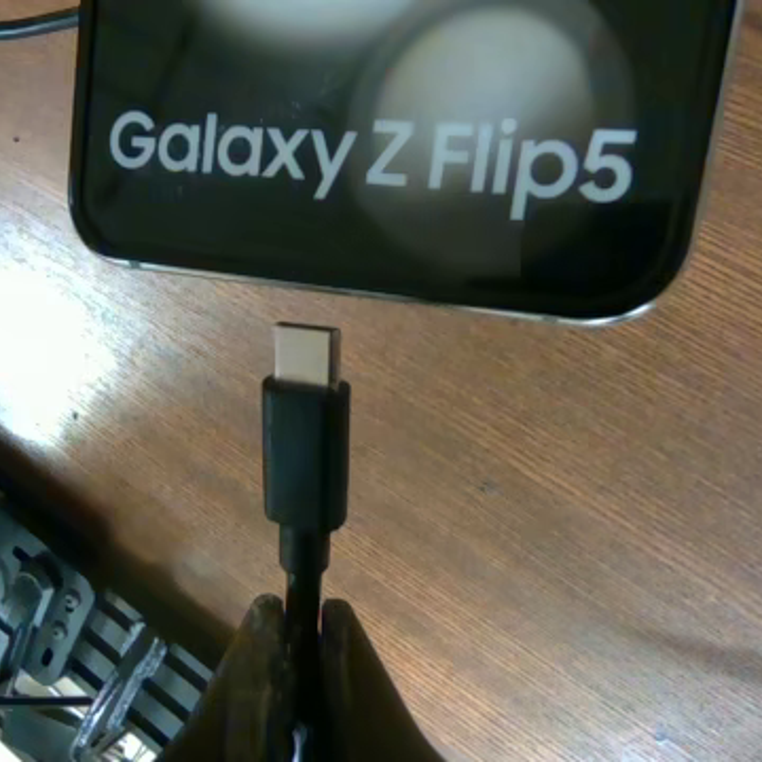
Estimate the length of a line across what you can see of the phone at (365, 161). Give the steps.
Physical span ~ 6.9 cm
Opposite edges: (73, 161), (708, 161)
Span in the image = 708 - 73 = 635 px
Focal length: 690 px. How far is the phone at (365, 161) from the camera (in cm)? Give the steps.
Depth = focal length * physical span / span in the image = 690 * 6.9 / 635 = 7.5 cm
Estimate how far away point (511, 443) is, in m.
0.28
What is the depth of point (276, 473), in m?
0.09
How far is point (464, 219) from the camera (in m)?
0.07
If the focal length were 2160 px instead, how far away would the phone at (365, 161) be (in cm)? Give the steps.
Depth = focal length * physical span / span in the image = 2160 * 6.9 / 635 = 23.5 cm
